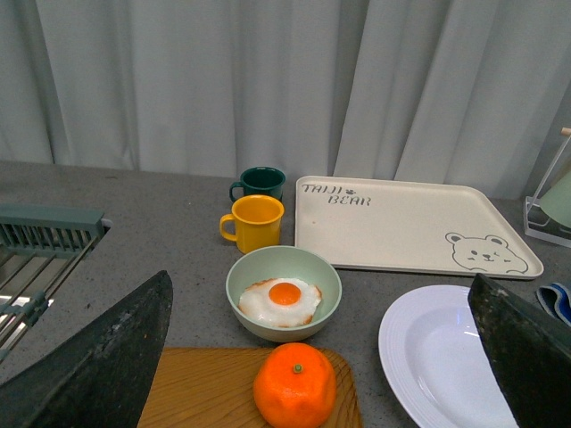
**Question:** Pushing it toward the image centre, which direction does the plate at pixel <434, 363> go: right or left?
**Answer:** left

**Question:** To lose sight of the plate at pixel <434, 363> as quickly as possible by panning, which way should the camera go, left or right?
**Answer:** left

